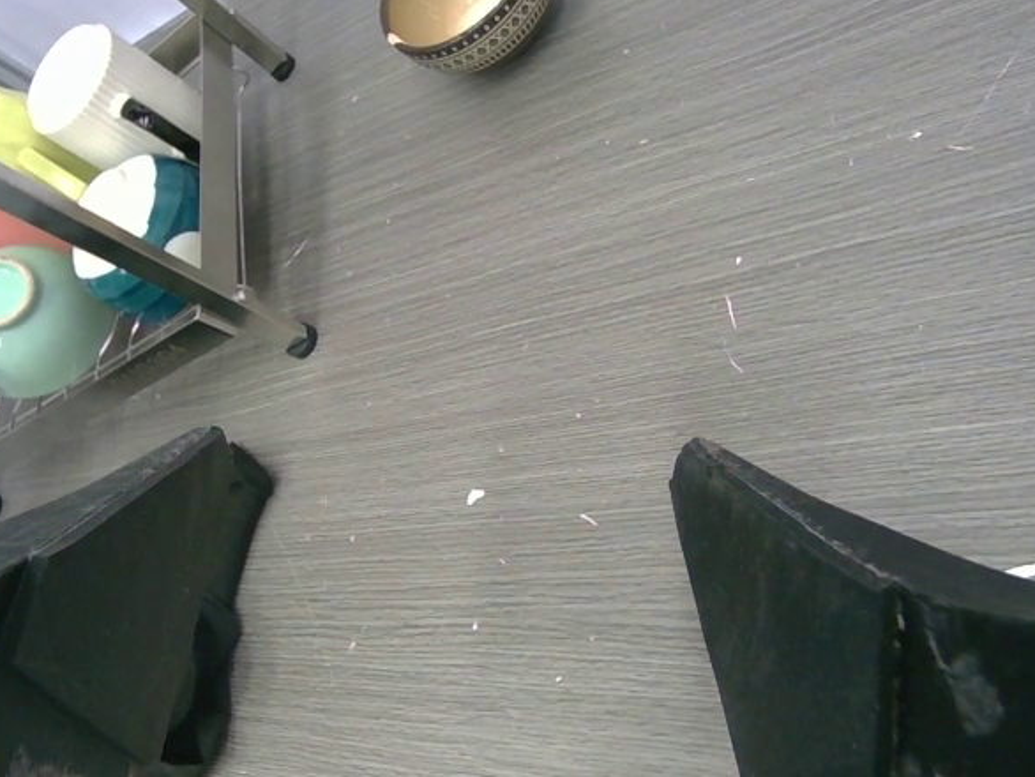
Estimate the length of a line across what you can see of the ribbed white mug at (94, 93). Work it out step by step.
Real span ≈ 11.6 cm
Endpoints: (43, 59), (183, 154)
Span in pixels = √((183 - 43)² + (154 - 59)²) = 169 px
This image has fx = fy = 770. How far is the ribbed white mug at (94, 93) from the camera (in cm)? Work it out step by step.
Depth = focal length × real span / span in pixels = 770 × 11.6 / 169 = 52.9 cm
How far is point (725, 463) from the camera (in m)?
0.127
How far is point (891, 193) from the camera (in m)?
0.319
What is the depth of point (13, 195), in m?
0.349
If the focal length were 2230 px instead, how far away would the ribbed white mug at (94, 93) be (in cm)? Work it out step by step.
Depth = focal length × real span / span in pixels = 2230 × 11.6 / 169 = 153.1 cm
